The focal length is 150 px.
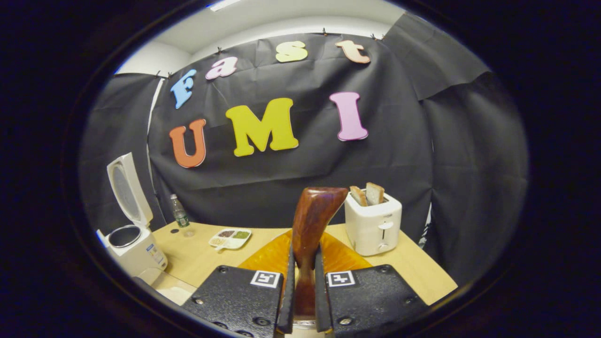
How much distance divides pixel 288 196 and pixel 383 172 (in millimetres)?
509

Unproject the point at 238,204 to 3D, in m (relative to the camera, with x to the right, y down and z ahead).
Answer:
(-0.347, 0.205, 0.760)

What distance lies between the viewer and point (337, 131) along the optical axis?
0.69 metres

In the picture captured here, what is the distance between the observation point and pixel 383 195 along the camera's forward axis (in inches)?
15.27

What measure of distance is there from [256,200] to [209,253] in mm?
414

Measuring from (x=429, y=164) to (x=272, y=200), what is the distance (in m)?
0.92

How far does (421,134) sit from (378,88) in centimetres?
38.3

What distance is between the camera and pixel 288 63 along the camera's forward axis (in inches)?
25.68

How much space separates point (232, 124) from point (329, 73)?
614 mm

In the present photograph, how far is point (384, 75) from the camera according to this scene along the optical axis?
2.030 ft

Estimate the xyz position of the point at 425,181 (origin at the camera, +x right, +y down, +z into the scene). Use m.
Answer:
(0.718, 0.064, 0.650)

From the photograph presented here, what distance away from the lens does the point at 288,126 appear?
706 mm

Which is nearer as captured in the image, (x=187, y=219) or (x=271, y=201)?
(x=187, y=219)

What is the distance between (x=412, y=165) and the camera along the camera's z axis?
2.158 ft

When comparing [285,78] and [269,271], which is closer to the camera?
[269,271]

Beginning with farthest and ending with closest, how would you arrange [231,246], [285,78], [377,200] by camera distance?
[285,78] > [231,246] > [377,200]

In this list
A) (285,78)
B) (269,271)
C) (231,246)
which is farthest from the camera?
(285,78)

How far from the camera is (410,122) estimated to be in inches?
24.86

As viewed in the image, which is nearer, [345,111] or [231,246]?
[231,246]

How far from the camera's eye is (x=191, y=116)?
2.185 feet

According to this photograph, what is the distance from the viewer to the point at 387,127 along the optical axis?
0.66m

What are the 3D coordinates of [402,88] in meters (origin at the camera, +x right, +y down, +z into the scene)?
(0.607, -0.571, 0.610)

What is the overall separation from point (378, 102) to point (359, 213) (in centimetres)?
68.4
